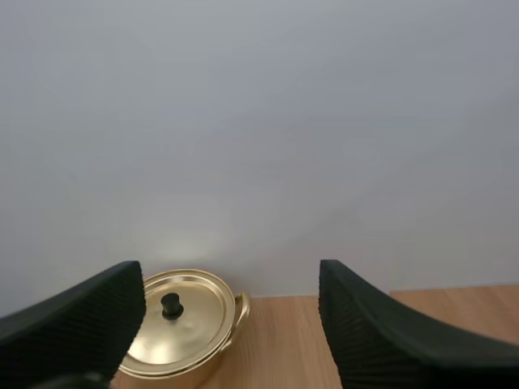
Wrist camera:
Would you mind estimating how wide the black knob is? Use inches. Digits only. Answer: 1.0
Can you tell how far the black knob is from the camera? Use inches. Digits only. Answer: 15.8
